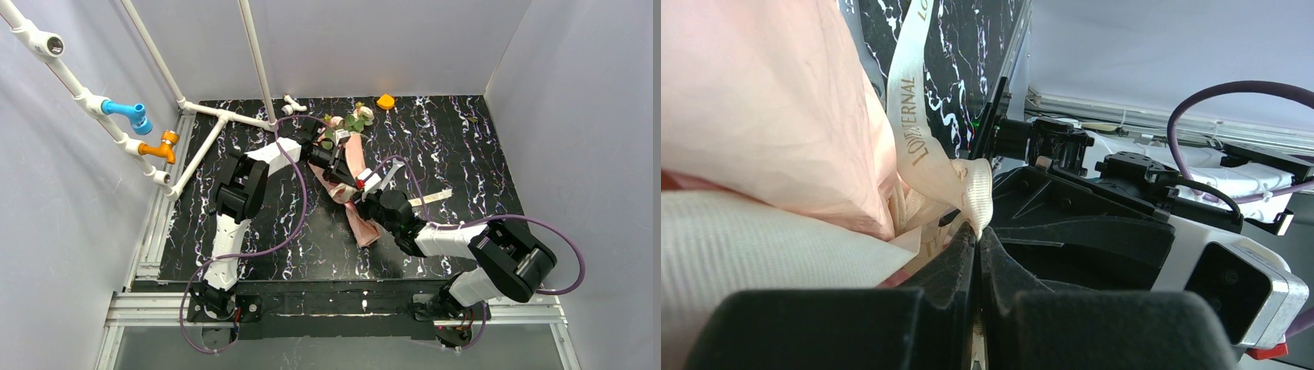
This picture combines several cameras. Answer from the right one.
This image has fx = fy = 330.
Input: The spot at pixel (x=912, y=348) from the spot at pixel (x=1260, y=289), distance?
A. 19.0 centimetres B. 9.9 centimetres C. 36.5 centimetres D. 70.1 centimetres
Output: A
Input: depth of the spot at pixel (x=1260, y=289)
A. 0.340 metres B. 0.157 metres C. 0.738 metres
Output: B
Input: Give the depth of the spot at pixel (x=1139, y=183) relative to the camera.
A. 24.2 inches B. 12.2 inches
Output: B
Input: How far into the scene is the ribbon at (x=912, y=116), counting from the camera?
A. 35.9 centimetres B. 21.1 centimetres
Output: B
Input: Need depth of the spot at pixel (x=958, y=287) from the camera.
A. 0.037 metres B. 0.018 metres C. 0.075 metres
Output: C
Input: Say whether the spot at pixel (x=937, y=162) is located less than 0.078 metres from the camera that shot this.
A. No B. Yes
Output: A
